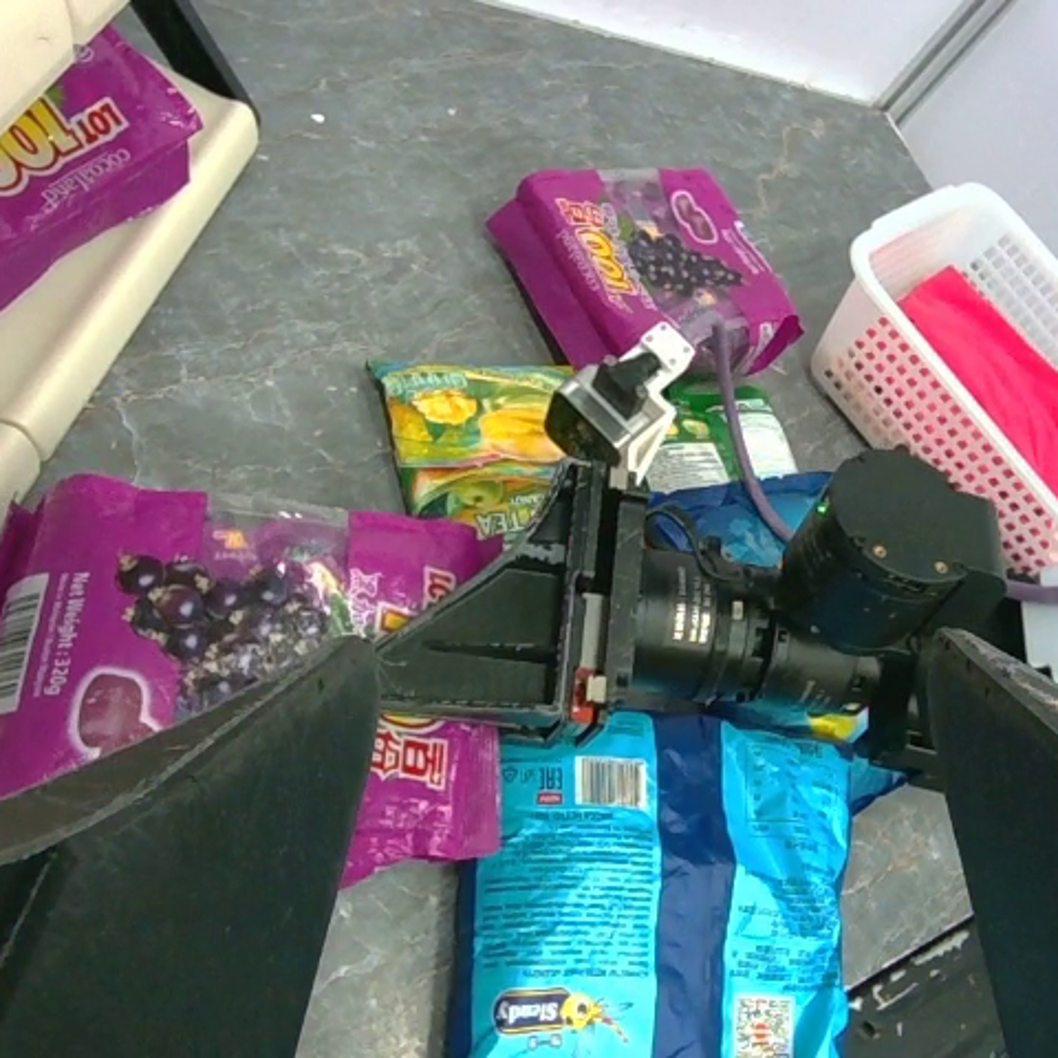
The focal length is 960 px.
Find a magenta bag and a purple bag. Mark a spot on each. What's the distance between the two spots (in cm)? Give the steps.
Magenta bag: at (91, 159), depth ≈ 38.4 cm
Purple bag: at (629, 252), depth ≈ 57.7 cm
Offset across the image ≈ 21.3 cm
Depth offset = 57.7 - 38.4 = 19.3 cm
Total distance = √(offset across the image² + depth offset²) = √(21.3² + 19.3²) = 28.7 cm
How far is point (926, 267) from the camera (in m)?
0.782
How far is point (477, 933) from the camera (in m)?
0.371
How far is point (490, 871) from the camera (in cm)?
38.1
